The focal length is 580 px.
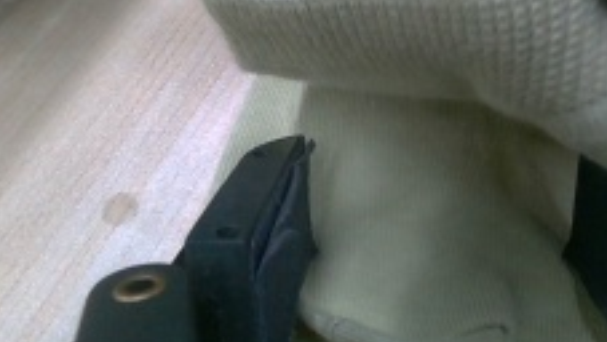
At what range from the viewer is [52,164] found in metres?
0.117

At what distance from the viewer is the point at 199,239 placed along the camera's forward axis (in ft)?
0.210

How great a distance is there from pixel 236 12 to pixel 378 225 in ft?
0.132

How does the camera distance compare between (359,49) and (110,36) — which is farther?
(110,36)

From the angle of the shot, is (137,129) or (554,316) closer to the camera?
(554,316)

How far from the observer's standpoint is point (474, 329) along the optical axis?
0.086 meters

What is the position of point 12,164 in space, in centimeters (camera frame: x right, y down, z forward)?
(-5.4, -0.1, 11.7)

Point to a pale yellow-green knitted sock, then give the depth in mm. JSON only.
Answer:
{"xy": [450, 225], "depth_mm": 89}

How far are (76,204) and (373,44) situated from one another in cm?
7.2

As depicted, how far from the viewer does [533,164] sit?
0.273 feet

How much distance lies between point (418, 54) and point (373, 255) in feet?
0.125

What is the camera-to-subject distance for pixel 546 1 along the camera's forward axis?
0.052m

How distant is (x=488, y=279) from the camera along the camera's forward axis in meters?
0.087

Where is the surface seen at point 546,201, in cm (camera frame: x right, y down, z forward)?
(3.7, 0.5, 8.3)

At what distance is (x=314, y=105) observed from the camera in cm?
9.7

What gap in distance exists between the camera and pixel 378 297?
0.089 m

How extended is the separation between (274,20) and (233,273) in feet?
0.095

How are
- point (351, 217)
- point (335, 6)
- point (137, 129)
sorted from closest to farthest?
1. point (335, 6)
2. point (351, 217)
3. point (137, 129)
